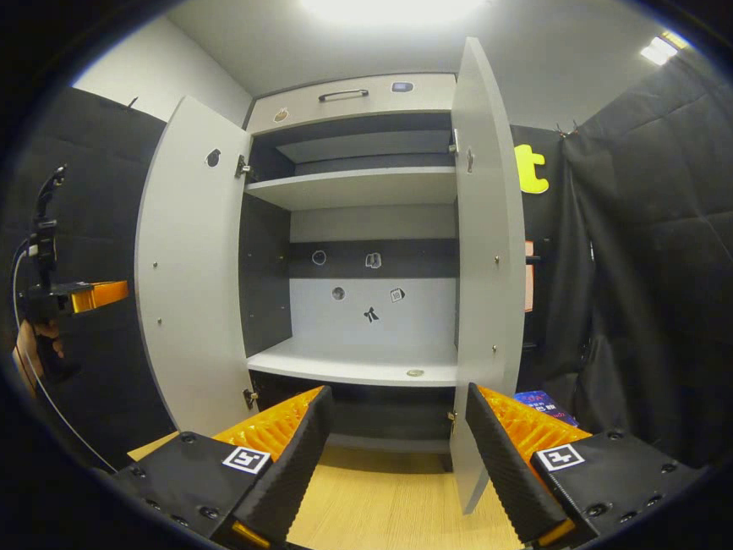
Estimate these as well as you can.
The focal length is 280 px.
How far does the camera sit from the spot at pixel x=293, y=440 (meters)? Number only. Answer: 0.087
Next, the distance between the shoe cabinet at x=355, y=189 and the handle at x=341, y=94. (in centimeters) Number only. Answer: 25.4
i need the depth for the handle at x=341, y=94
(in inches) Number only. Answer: 18.3
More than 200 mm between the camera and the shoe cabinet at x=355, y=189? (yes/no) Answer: Yes
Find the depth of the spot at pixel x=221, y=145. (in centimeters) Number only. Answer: 42.2
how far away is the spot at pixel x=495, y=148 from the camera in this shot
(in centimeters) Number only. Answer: 20.8
